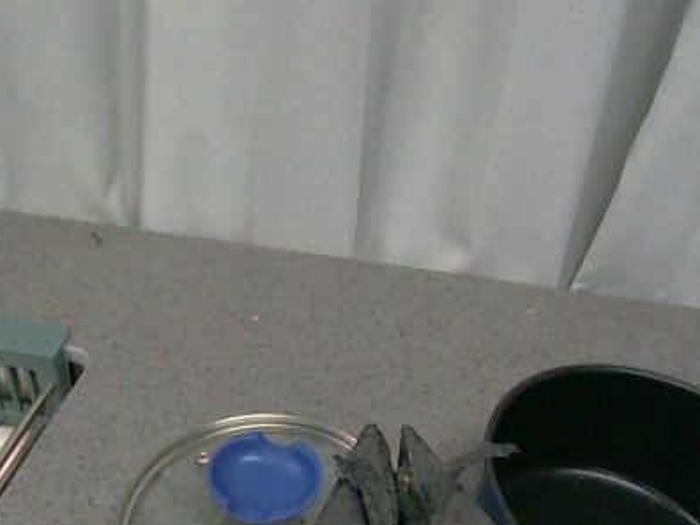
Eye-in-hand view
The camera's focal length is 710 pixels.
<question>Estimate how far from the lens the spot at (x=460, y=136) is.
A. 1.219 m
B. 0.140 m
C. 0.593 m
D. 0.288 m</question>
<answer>C</answer>
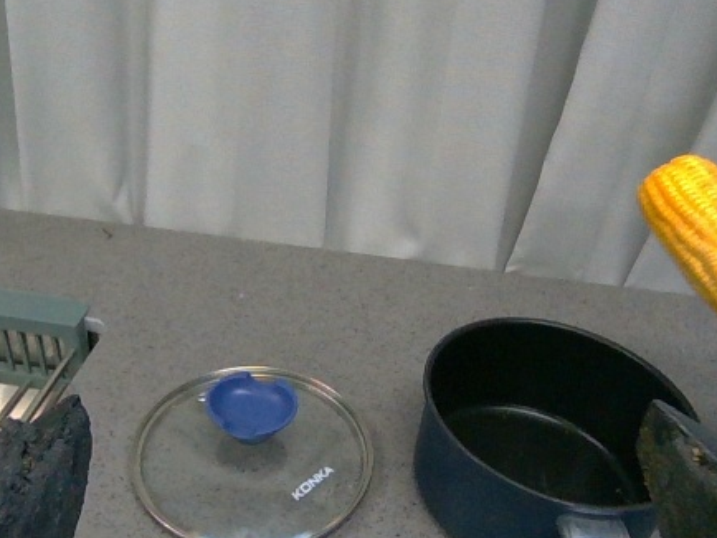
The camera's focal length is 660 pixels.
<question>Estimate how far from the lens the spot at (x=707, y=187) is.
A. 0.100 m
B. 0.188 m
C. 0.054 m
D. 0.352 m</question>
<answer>D</answer>
